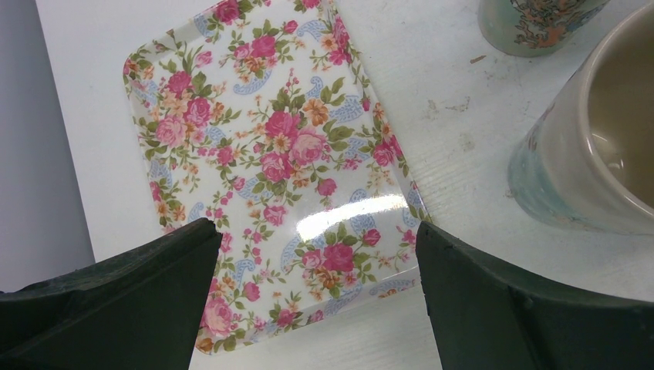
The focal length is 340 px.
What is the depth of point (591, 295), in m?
0.071
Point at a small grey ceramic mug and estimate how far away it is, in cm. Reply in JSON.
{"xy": [527, 27], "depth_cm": 21.7}
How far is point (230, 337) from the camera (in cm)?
27.4
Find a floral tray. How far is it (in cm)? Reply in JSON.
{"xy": [275, 161], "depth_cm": 28.9}
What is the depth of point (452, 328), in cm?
10.4
